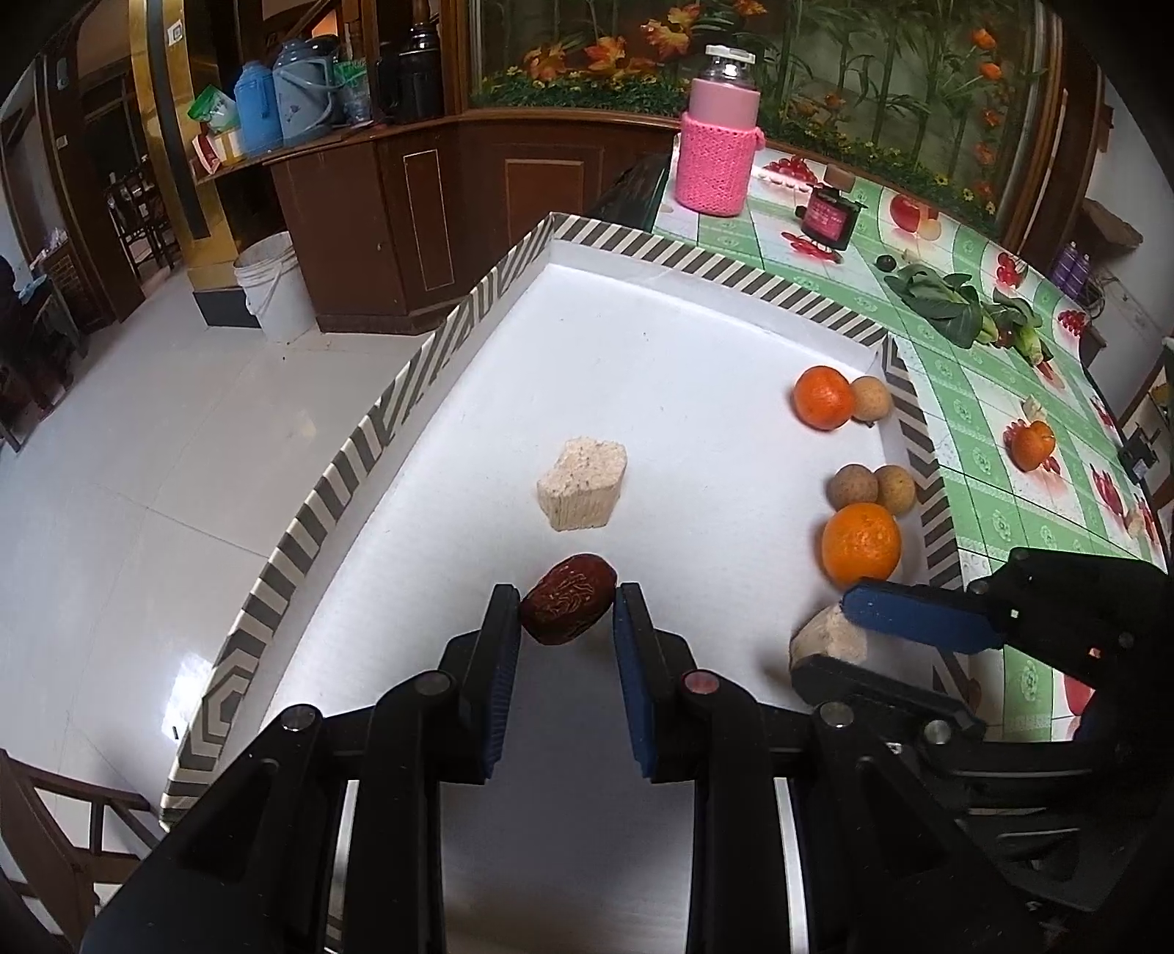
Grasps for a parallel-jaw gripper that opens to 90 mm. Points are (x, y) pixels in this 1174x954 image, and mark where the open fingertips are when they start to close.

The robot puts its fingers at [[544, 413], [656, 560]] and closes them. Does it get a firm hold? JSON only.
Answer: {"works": true}

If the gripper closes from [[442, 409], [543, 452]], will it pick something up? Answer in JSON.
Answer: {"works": false, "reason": "misses"}

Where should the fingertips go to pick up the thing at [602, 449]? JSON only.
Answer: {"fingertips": [[523, 467], [642, 516]]}

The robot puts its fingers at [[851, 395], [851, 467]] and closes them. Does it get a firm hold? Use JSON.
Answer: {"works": false, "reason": "slips"}

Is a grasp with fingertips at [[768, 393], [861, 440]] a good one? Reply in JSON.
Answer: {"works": true}

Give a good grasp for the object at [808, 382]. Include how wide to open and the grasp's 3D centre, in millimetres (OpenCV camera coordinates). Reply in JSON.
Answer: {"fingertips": [[776, 377], [858, 441]], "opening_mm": 55, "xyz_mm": [130, -37, 205]}

